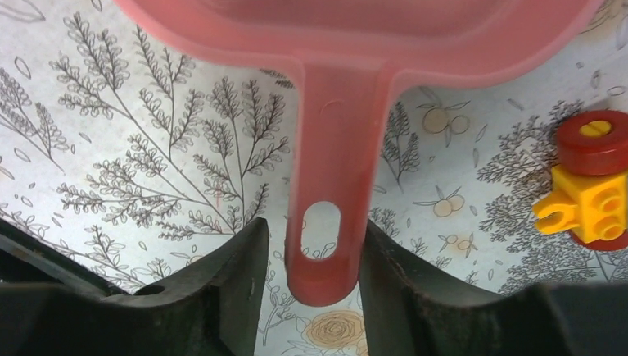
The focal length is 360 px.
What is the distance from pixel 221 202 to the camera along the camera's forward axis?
0.520 feet

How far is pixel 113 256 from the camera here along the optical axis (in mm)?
171

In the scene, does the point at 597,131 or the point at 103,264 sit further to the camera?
the point at 103,264

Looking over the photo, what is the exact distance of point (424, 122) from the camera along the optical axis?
145 millimetres

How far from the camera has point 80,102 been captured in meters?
0.129

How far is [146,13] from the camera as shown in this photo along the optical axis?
0.090m

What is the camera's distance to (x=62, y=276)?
0.186 metres

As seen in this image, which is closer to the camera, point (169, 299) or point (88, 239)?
point (169, 299)

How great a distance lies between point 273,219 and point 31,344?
13.5cm

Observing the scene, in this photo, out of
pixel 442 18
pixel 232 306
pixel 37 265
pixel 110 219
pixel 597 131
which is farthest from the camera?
pixel 37 265

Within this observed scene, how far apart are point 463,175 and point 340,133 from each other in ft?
0.270

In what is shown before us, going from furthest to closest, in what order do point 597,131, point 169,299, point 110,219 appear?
point 110,219
point 597,131
point 169,299

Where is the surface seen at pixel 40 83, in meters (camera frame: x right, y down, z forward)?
(-0.097, -0.034, 0.124)

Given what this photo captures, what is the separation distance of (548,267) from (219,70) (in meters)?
0.205

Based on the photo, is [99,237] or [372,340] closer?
[372,340]

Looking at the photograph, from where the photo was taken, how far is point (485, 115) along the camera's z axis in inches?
5.74

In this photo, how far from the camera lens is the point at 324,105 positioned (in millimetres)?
103

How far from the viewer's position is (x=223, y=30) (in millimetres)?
102

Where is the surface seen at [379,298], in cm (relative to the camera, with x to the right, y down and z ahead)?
(1.9, 3.5, 10.1)

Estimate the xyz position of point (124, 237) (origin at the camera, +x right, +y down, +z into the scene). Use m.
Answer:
(-0.089, 0.028, 0.165)

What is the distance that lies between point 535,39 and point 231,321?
0.113m

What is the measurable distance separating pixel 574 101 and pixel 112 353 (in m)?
0.176

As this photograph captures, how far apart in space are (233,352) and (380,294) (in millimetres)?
43
